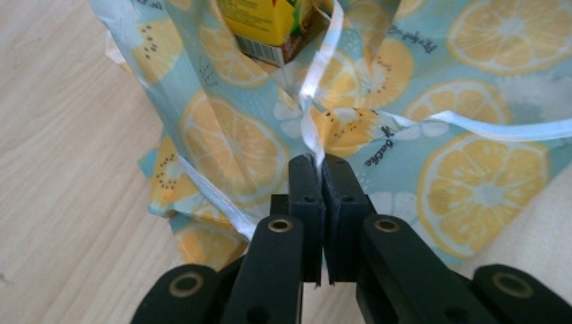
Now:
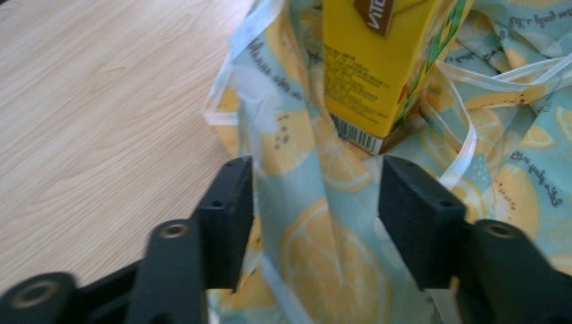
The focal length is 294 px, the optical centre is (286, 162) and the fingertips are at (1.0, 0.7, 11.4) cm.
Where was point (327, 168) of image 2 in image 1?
[227, 71]
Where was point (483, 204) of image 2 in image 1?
[357, 72]
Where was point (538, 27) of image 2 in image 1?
out of view
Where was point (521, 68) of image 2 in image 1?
out of view
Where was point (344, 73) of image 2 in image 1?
out of view
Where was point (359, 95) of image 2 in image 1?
[244, 6]
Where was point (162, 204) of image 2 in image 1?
[108, 149]
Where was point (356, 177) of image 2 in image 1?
[256, 76]
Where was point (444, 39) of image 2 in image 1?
out of view
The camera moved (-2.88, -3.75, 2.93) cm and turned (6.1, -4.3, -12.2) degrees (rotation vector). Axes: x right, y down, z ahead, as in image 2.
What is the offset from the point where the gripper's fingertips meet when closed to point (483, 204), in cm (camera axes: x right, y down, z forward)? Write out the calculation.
Same point in image 1: (357, 72)
Lens distortion: small
With the camera's turn undone = (357, 72) rotated by (-6.1, 4.3, 12.2) degrees = (393, 123)
Parallax in x = 393 - 483 = -90 px
Pixels from centre = 393 - 286 = 107 px
Depth = (focal length * move right - pixels from centre * move ahead) / parallax = (294 * (-2.88) - 107 * 2.93) / (-90) = (-846.72 - 313.51) / (-90) = -1160.23 / (-90) = 12.9 cm
Right of the camera: about 8.8 cm
Down from the camera: about 1.9 cm
From the fingertips = (right, down, depth) - fingertips = (8.8, 1.9, 12.9) - (1.0, 0.7, 11.4) = (7.8, 1.2, 1.5) cm
Would the fingertips close on that exact spot? no
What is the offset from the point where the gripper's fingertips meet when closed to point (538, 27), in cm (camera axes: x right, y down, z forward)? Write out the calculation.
Same point in image 1: out of view, so can't triangulate
Depth: about 17.8 cm
Right of the camera: about 15.5 cm
Down from the camera: about -8.2 cm
From the fingertips = (right, down, depth) - fingertips = (15.5, -8.2, 17.8) - (1.0, 0.7, 11.4) = (14.5, -8.9, 6.4) cm
Would the fingertips close on that exact spot? no
